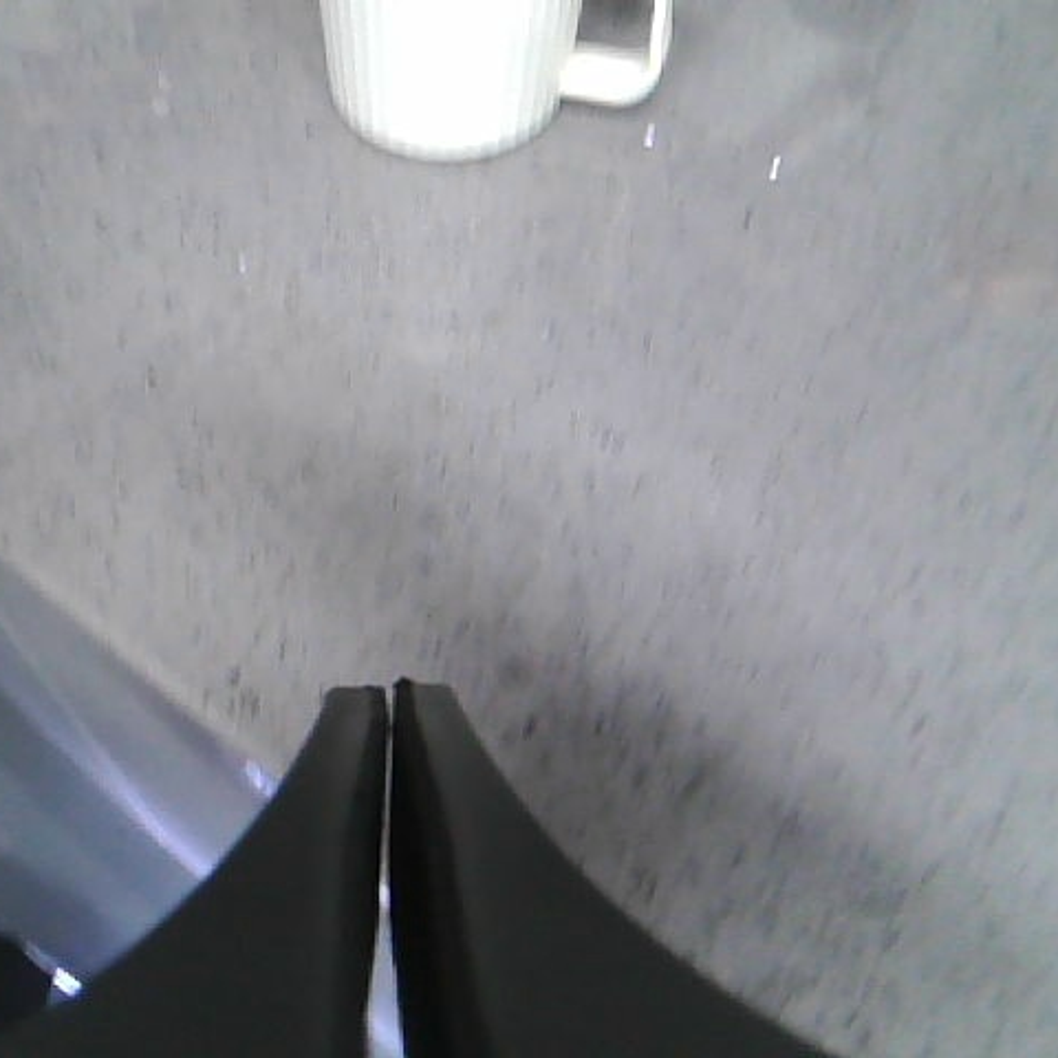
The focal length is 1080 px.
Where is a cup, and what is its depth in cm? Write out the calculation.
Location: (433, 78)
Opposite edges: (331, 80), (657, 80)
Span in pixels = 657 - 331 = 326 px
Real span ≈ 9.8 cm
Depth = focal length × real span / span in pixels = 1080 × 9.8 / 326 = 32.5 cm
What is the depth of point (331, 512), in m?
0.265
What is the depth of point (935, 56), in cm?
35.7
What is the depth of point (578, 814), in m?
0.225
